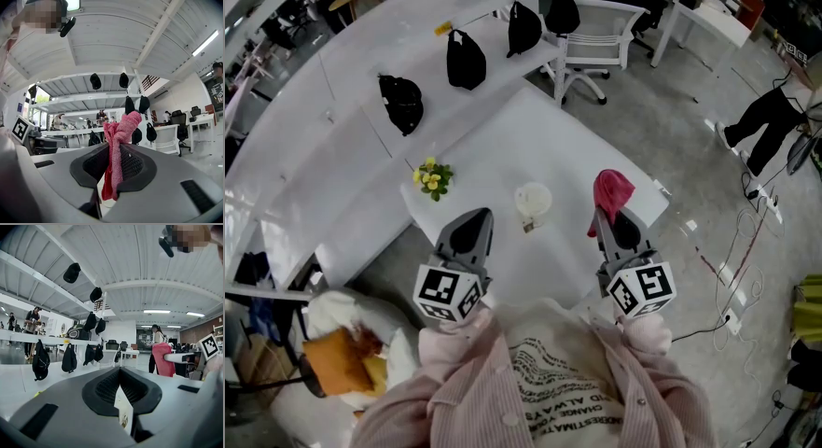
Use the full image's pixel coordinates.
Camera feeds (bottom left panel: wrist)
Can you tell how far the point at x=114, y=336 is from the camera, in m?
4.98 m
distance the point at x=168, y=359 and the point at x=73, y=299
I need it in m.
0.83 m
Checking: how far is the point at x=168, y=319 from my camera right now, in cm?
356 cm
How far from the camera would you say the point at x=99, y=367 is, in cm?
107 cm
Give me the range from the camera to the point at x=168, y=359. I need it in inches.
7 in
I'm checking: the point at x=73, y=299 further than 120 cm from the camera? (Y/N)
N
